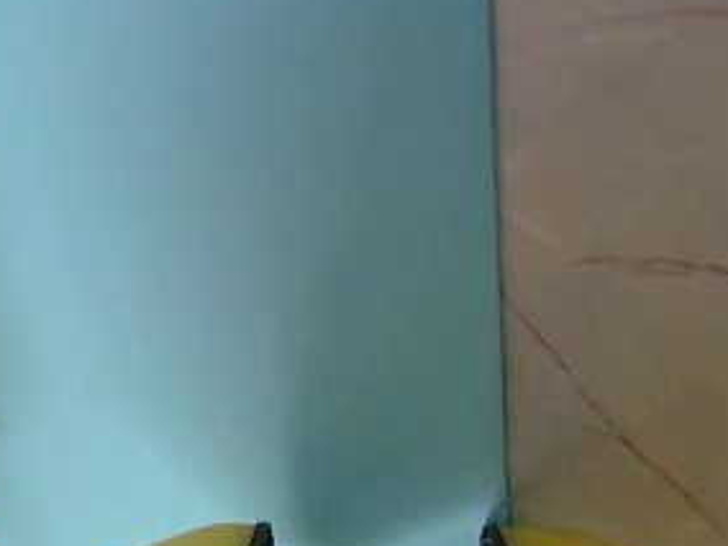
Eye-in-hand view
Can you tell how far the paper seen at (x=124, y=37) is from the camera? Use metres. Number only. 0.088
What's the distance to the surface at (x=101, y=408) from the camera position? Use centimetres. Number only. 12.5
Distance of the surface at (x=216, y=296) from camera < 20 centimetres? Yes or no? Yes
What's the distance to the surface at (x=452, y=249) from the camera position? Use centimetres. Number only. 7.7
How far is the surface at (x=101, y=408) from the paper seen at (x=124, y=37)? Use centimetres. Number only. 5.4
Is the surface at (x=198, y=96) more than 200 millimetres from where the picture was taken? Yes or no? No
